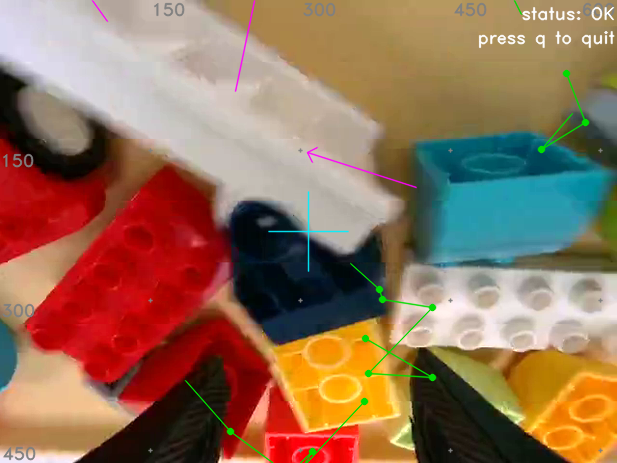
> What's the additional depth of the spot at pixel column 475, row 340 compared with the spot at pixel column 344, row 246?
about 1.9 in
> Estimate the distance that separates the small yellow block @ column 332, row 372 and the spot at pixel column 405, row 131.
about 2.9 in
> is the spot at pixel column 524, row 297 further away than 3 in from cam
yep
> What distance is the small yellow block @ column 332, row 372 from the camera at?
about 4.4 in
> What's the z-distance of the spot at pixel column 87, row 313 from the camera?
about 4.1 in
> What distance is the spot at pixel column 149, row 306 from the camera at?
about 4.1 in
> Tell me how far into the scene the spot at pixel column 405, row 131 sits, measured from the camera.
about 3.9 in
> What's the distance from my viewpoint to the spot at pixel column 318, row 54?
about 3.6 in
